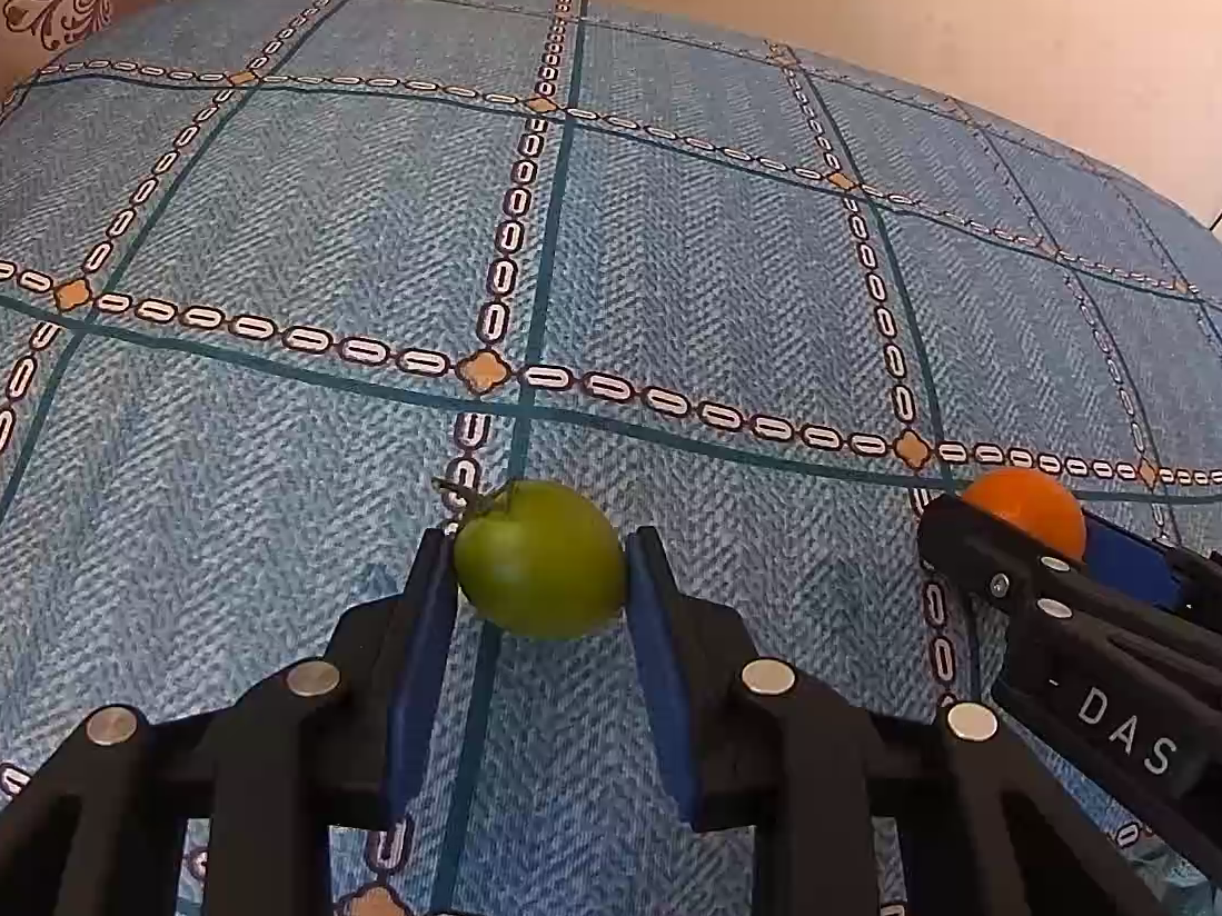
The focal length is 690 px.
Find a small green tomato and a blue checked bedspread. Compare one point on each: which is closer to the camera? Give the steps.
Small green tomato: pixel (537, 555), depth ≈ 10.9 cm
Blue checked bedspread: pixel (309, 244), depth ≈ 19.3 cm
Depths: 10.9 < 19.3
Closer: small green tomato
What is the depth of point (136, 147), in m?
0.21
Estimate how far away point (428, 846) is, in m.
0.10
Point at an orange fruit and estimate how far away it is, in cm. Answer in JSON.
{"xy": [1037, 505], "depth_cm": 13.8}
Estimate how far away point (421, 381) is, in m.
0.17
